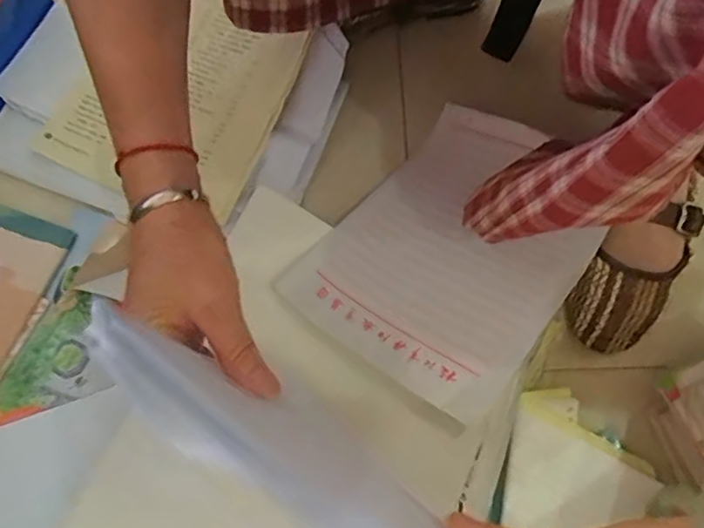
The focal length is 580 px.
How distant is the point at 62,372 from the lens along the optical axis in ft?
1.563

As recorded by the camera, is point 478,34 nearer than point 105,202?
No

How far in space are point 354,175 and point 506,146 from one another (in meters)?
0.144

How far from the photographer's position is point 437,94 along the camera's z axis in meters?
0.590

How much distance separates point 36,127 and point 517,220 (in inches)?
18.15

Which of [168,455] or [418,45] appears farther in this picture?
[418,45]

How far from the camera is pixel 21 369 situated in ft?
1.550

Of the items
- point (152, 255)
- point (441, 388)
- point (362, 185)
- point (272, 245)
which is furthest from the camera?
point (362, 185)

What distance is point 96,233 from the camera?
1.690 feet

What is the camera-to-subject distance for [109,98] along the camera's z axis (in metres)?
0.299

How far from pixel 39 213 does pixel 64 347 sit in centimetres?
12.6

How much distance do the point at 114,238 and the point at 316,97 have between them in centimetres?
22.4

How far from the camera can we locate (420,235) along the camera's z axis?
0.499 meters

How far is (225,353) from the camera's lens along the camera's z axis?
0.292m

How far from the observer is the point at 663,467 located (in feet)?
1.526

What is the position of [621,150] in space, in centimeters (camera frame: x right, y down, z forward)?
(10.6, -4.5, 22.8)

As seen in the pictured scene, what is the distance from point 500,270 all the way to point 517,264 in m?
0.015

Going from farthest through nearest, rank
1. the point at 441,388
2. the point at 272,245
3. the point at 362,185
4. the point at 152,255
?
the point at 362,185
the point at 272,245
the point at 441,388
the point at 152,255

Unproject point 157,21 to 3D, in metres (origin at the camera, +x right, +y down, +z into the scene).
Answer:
(-0.100, -0.125, 0.298)

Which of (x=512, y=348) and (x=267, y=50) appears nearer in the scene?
(x=512, y=348)

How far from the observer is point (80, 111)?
0.551 metres

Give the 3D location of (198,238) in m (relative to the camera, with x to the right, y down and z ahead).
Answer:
(-0.077, -0.013, 0.292)

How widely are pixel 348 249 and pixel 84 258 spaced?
0.233 m
